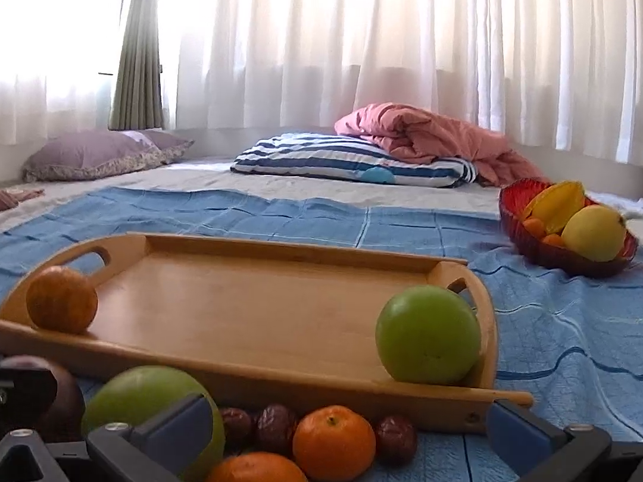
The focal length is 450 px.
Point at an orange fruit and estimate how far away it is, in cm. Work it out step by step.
Pixel: (334, 443)
Endpoints: (292, 444), (375, 444)
Size in pixels = 375 − 292 = 83 px
True size ≈ 3.6 cm
Depth = focal length × true size ÷ size in pixels = 450 × 3.6 ÷ 83 = 19.5 cm
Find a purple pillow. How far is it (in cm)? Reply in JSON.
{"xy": [89, 155], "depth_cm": 121.3}
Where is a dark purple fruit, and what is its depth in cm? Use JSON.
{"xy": [397, 440], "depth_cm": 19.2}
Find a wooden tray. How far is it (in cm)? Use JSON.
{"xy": [265, 322], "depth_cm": 31.9}
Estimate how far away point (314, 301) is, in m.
0.36
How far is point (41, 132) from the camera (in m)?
1.21
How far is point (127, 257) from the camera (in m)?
0.42
